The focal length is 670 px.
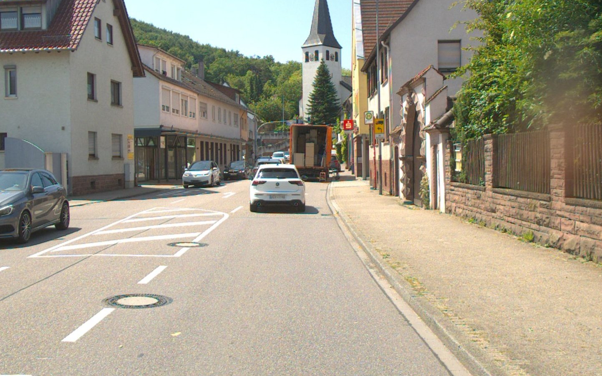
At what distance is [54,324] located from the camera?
6.40 meters

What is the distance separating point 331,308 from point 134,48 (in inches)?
1404

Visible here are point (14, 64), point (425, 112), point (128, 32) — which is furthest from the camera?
point (128, 32)

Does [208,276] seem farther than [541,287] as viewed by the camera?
Yes

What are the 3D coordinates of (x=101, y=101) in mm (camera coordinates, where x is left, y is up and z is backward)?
(10807, 4454, -35987)

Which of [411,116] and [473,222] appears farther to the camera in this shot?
[411,116]

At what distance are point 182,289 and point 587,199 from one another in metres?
5.70

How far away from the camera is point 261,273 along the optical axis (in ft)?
31.3

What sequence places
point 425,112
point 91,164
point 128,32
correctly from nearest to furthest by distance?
1. point 425,112
2. point 91,164
3. point 128,32

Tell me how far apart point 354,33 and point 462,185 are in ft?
121

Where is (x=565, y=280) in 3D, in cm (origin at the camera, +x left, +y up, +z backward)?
(-308, -103, -798)

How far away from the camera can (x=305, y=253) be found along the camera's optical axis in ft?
38.4

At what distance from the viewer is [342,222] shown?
17402 mm

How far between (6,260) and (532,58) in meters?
9.35

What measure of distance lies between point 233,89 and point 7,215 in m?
64.6

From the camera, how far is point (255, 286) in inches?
334

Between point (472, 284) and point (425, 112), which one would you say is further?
point (425, 112)

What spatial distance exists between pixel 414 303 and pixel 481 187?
790cm

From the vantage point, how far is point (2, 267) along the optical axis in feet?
32.7

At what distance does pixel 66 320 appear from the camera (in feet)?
21.5

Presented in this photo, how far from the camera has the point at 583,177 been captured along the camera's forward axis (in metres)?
9.95

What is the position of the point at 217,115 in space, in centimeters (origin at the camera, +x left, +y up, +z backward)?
(800, 662, -6398)

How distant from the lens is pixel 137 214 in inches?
773
